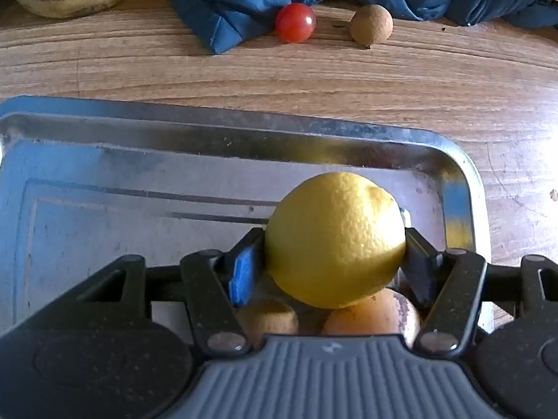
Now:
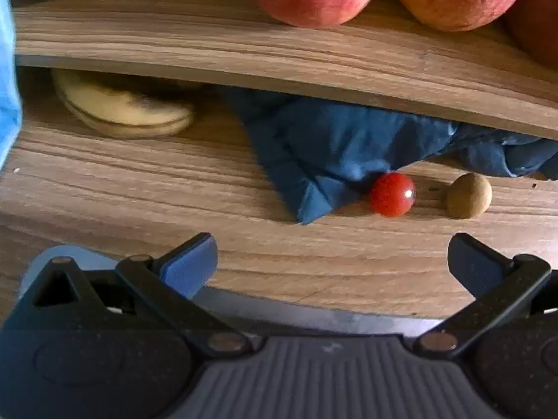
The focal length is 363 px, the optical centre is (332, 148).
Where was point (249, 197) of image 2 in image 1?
[170, 41]
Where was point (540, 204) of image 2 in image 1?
[452, 44]
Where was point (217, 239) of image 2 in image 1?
[141, 76]
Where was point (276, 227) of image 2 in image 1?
[193, 60]
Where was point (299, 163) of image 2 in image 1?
[210, 4]
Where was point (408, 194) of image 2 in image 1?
[308, 20]
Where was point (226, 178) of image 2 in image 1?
[150, 31]
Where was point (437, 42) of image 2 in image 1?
out of view
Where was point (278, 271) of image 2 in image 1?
[195, 95]
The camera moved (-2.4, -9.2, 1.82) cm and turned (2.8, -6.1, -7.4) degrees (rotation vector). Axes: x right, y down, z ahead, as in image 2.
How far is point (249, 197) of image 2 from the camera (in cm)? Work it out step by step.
Match in image 1: (170, 41)
Lens distortion: too large to triangulate
Depth by eye ~ 19.1 cm
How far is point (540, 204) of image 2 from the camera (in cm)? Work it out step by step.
Match in image 1: (452, 44)
Lens distortion: too large to triangulate
Depth by eye ~ 22.6 cm
